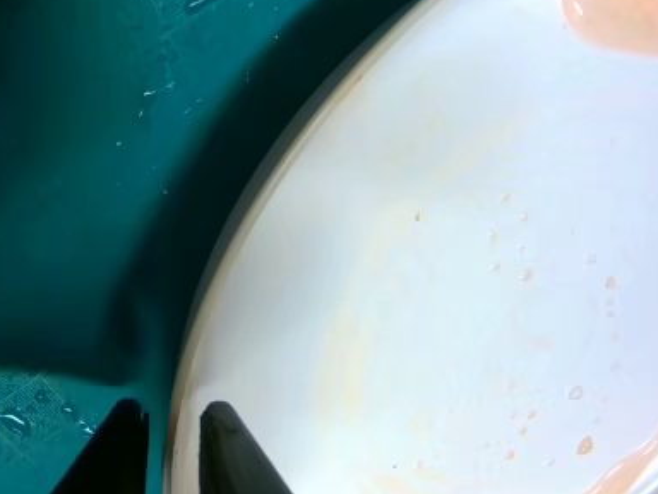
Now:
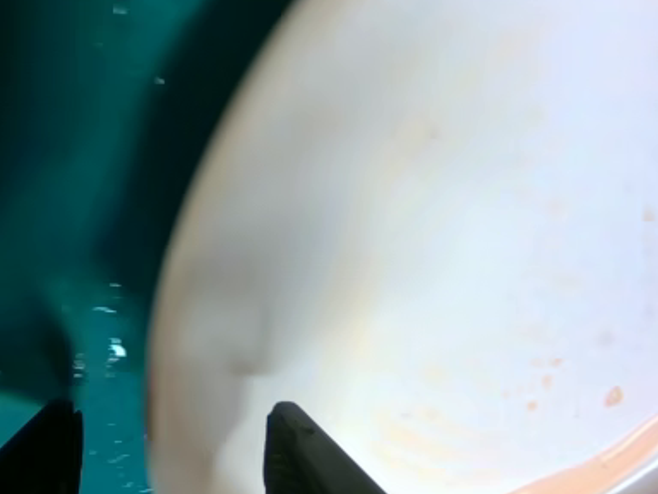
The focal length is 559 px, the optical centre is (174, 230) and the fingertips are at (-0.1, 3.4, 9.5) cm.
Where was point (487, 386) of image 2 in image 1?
[471, 438]
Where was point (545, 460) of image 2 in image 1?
out of view
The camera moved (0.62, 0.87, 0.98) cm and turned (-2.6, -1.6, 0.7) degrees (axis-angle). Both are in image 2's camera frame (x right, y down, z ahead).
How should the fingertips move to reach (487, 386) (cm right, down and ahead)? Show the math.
Match in image 1: (471, 438)
Lens distortion: small
Without the rotation = (471, 438) rotated by (2.6, 1.6, -0.7) degrees = (489, 409)
Disparity in y = 409 - 386 = 23 px
Pixels from centre = 409 - 230 = 179 px
Depth = (focal length · move down - pixels from centre · move ahead) / disparity = (559 · 0.87 - 179 · 0.98) / 23 = (486.33 - 175.42) / 23 = 310.91 / 23 = 13.5 cm
Right of the camera = (x - centre x) · depth / focal length = (487 - 174) · 13.5 / 559 = 7.6 cm
Down from the camera = (y - centre y) · depth / focal length = (386 - 230) · 13.5 / 559 = 3.8 cm
Offset = (right, down, depth) - fingertips = (7.6, 3.8, 13.5) - (-0.1, 3.4, 9.5) = (7.7, 0.4, 4.0) cm
Would the fingertips close on that exact spot? no
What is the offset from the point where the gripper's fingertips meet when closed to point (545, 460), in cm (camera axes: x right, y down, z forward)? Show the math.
Match in image 1: out of view, so can't triangulate
Depth ≈ 14.4 cm
Right of the camera ≈ 9.7 cm
Down from the camera ≈ 6.0 cm
Offset = (right, down, depth) - fingertips = (9.7, 6.0, 14.4) - (-0.1, 3.4, 9.5) = (9.8, 2.6, 4.9) cm
Would the fingertips close on that exact spot? no
